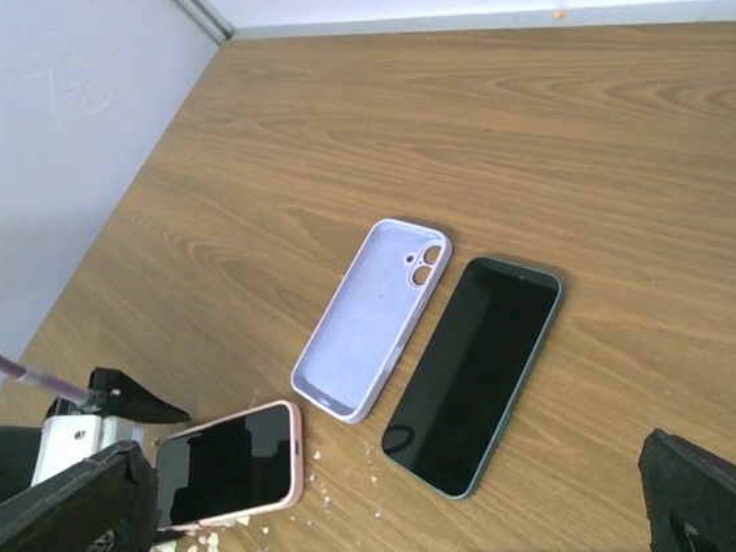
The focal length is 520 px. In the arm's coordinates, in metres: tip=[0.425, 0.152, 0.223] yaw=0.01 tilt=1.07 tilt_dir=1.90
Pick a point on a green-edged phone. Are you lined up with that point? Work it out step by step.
Green-edged phone: at (473, 372)
Going straight down, the gripper lands at: (608, 540)
Offset right in the picture ≈ -0.059 m
Offset up in the picture ≈ 0.097 m
Picture right, in the arm's axes = (cos(yaw), sin(yaw)) = (cos(0.01), sin(0.01)) = (1.000, 0.010)
Picture up, in the arm's axes = (-sin(yaw), cos(yaw)) = (-0.010, 1.000)
Move = offset right * picture right + offset up * picture up = -0.059 * (1.000, 0.010) + 0.097 * (-0.010, 1.000) = (-0.060, 0.096) m
New position = tip + move = (0.425, 0.152) + (-0.060, 0.096) = (0.365, 0.248) m
Distance to move = sqrt((-0.060)^2 + 0.096^2) = 0.113 m
Lined up (within 0.02 m)? 0.113 >= 0.02, so no
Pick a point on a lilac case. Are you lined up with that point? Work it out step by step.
Lilac case: at (371, 318)
Going straight down, the gripper lands at: (608, 540)
Offset right in the picture ≈ -0.136 m
Offset up in the picture ≈ 0.154 m
Picture right, in the arm's axes = (cos(yaw), sin(yaw)) = (cos(0.01), sin(0.01)) = (1.000, 0.010)
Picture up, in the arm's axes = (-sin(yaw), cos(yaw)) = (-0.010, 1.000)
Move = offset right * picture right + offset up * picture up = -0.136 * (1.000, 0.010) + 0.154 * (-0.010, 1.000) = (-0.138, 0.153) m
New position = tip + move = (0.425, 0.152) + (-0.138, 0.153) = (0.287, 0.305) m
Distance to move = sqrt((-0.138)^2 + 0.153^2) = 0.206 m
Lined up (within 0.02 m)? 0.206 >= 0.02, so no
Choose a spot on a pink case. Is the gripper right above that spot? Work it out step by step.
Pink case: at (230, 468)
Going straight down, the gripper lands at: (608, 540)
Offset right in the picture ≈ -0.258 m
Offset up in the picture ≈ 0.060 m
Picture right, in the arm's axes = (cos(yaw), sin(yaw)) = (cos(0.01), sin(0.01)) = (1.000, 0.010)
Picture up, in the arm's axes = (-sin(yaw), cos(yaw)) = (-0.010, 1.000)
Move = offset right * picture right + offset up * picture up = -0.258 * (1.000, 0.010) + 0.060 * (-0.010, 1.000) = (-0.259, 0.057) m
New position = tip + move = (0.425, 0.152) + (-0.259, 0.057) = (0.166, 0.209) m
Distance to move = sqrt((-0.259)^2 + 0.057^2) = 0.265 m
Lined up (within 0.02 m)? 0.265 >= 0.02, so no
